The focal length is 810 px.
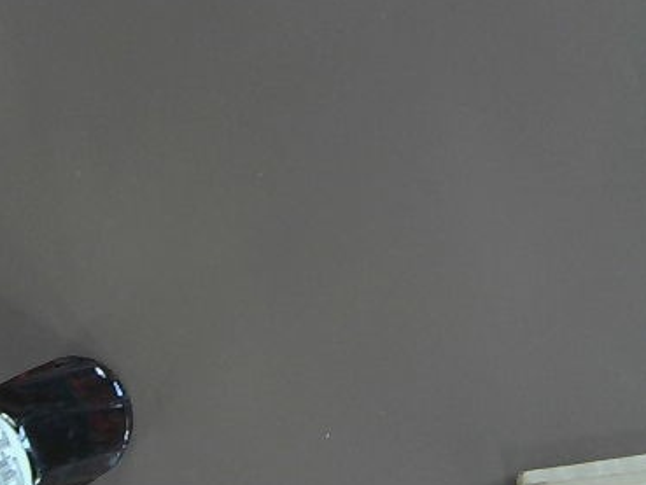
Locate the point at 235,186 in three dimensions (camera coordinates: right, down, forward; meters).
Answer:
(-0.046, -0.029, 0.421)

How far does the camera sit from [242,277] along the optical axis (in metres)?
0.424

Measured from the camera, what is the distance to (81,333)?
44.7cm

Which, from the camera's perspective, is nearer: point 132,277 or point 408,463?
point 408,463

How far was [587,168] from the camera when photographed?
38.2cm

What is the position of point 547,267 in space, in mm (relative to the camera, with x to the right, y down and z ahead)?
(105, 11, 389)

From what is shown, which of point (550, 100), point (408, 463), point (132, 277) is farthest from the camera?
point (132, 277)

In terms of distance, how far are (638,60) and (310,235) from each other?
0.175 metres

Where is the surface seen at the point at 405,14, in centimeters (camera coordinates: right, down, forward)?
(4.1, -11.2, 39.5)

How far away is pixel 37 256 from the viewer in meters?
0.450

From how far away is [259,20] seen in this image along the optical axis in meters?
0.412

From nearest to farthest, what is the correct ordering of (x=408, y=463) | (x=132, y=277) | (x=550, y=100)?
(x=550, y=100) < (x=408, y=463) < (x=132, y=277)

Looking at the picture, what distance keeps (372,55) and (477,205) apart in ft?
0.297

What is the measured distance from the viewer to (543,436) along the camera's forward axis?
39.5 cm

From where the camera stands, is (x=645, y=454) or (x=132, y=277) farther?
(x=132, y=277)

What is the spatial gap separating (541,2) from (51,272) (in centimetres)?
29.5

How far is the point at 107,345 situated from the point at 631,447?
26.6cm

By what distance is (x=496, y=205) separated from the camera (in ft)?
1.286

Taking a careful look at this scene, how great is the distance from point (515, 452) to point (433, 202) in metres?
0.124

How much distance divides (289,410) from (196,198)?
0.119 metres

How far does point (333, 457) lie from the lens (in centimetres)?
41.9

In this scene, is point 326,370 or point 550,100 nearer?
point 550,100

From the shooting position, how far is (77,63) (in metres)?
0.437
